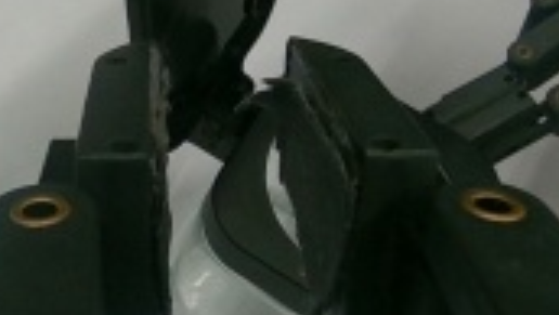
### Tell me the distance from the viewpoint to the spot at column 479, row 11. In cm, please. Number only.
39.4

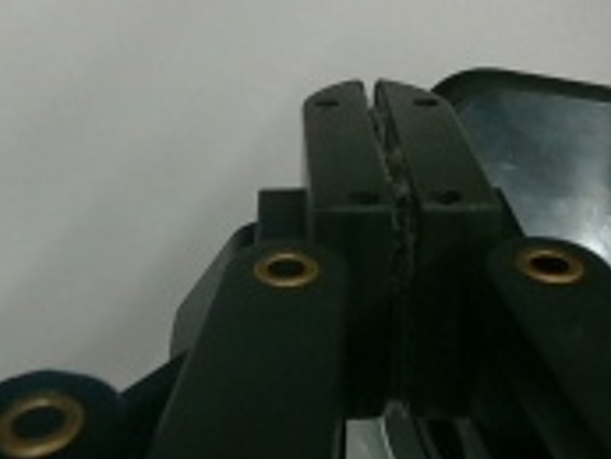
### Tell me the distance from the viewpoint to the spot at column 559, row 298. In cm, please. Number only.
7.2

